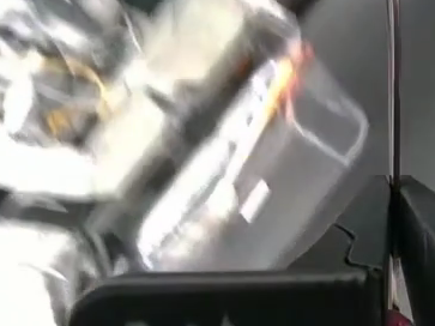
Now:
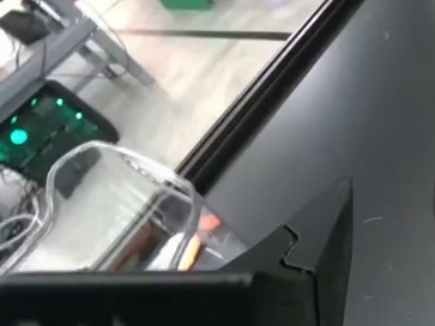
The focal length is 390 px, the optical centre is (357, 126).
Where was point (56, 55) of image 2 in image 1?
out of view
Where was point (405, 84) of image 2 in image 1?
out of view
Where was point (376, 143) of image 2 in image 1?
out of view
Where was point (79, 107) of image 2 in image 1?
out of view
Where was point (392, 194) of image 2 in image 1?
out of view
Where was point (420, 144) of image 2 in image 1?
out of view
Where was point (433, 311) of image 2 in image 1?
out of view
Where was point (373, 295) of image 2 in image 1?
out of view
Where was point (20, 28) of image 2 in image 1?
out of view
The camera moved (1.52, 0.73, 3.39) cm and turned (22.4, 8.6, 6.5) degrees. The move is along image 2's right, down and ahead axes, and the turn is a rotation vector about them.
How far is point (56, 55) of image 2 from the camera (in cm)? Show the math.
In image 1: out of view, so can't triangulate
Depth by eye ≈ 203.0 cm
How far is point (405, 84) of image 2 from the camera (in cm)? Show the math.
In image 1: out of view, so can't triangulate
Depth by eye ≈ 33.0 cm
